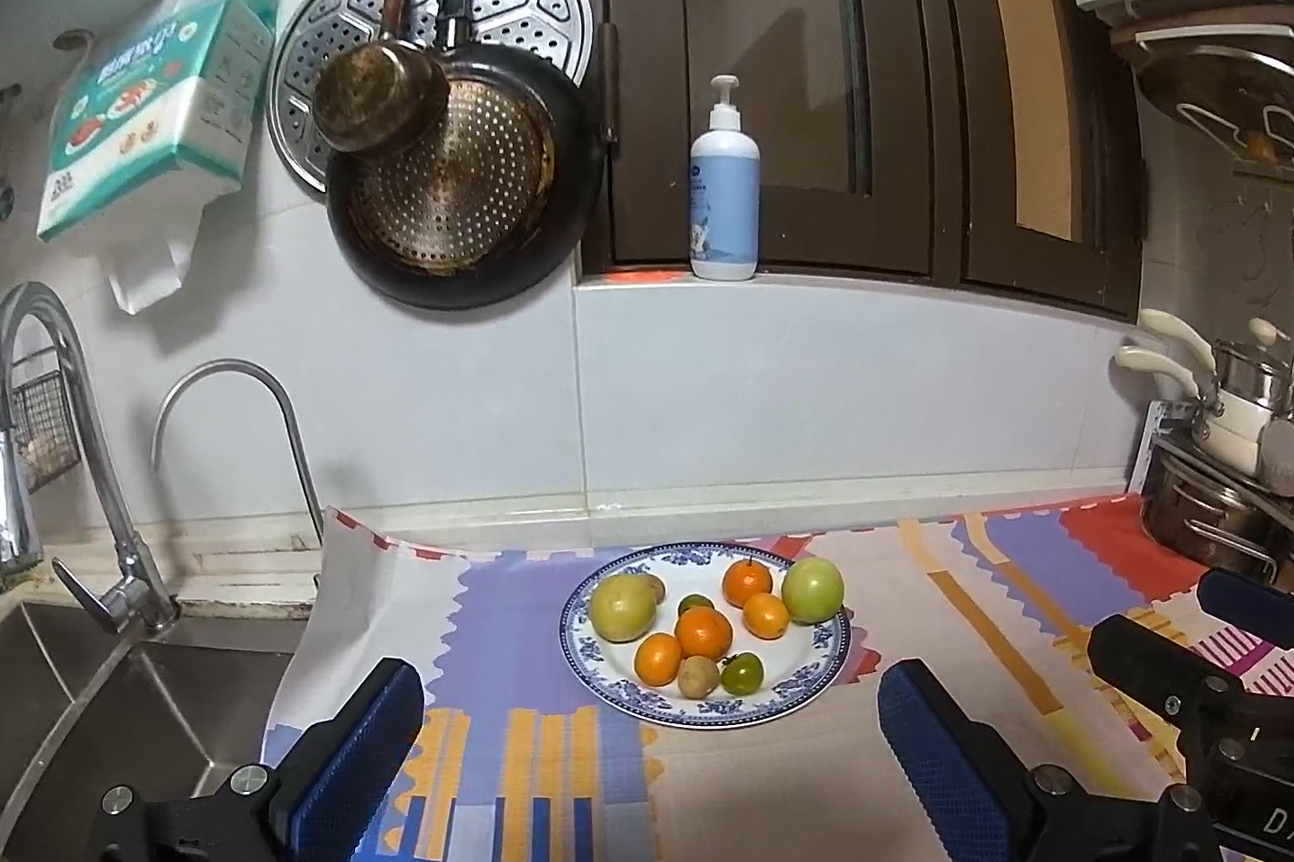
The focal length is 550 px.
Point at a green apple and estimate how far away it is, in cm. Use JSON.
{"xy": [813, 588], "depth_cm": 39.3}
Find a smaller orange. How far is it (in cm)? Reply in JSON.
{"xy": [658, 657], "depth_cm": 35.5}
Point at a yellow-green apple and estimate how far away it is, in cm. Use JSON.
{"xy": [624, 608], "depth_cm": 38.5}
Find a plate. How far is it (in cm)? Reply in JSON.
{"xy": [829, 660], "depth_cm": 36.3}
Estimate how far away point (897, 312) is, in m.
0.45
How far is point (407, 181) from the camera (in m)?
0.33
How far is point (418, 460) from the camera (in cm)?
47.6
